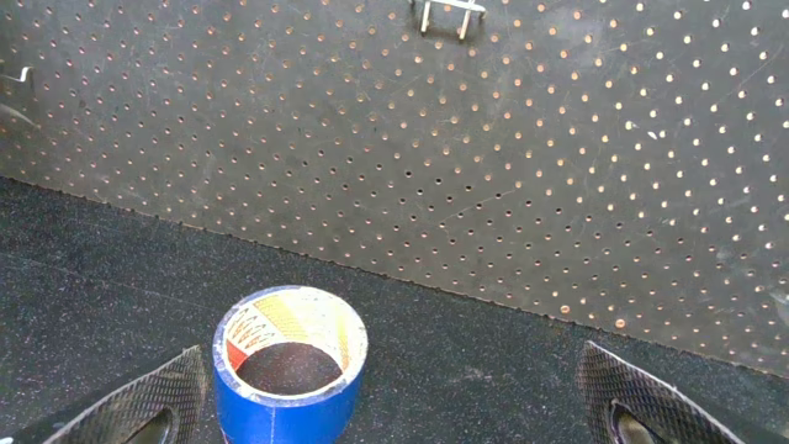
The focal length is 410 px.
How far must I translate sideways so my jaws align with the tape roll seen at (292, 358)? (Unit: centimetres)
left: 7.3 centimetres
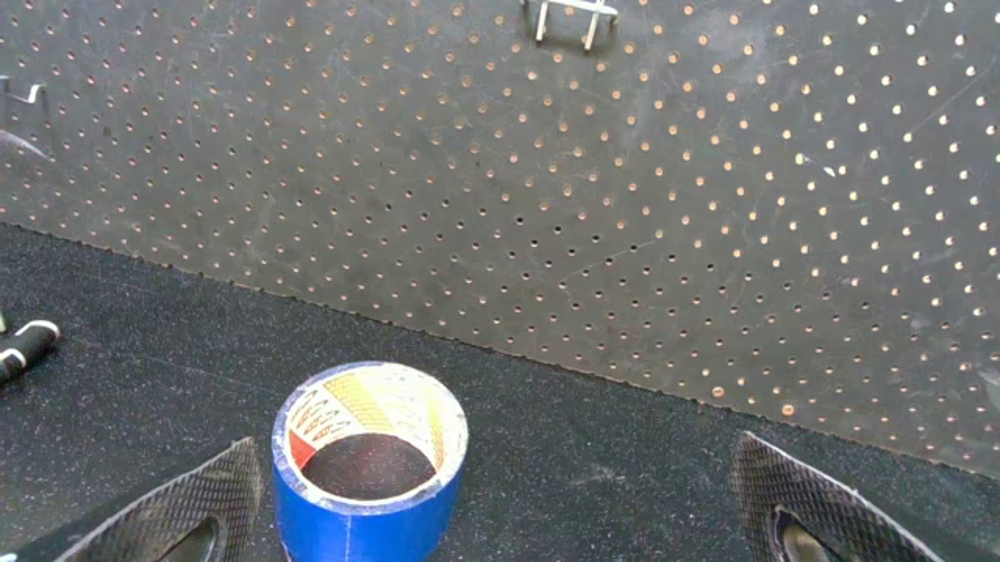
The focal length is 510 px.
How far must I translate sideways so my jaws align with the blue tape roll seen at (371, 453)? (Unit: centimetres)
left: 7.3 centimetres
